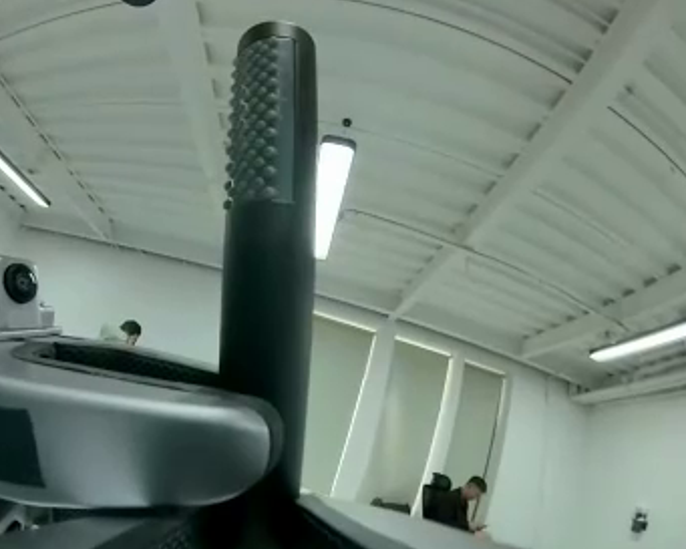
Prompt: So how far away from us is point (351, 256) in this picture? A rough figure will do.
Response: The camera sees point (351, 256) at a depth of 314 cm.

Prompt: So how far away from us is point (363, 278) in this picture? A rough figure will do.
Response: The camera sees point (363, 278) at a depth of 345 cm.

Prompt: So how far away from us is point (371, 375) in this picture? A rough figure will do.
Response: The camera sees point (371, 375) at a depth of 348 cm.

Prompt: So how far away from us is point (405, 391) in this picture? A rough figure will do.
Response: The camera sees point (405, 391) at a depth of 349 cm.

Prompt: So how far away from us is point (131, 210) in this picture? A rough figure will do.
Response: The camera sees point (131, 210) at a depth of 298 cm.

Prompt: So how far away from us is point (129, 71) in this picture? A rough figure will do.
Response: The camera sees point (129, 71) at a depth of 155 cm.

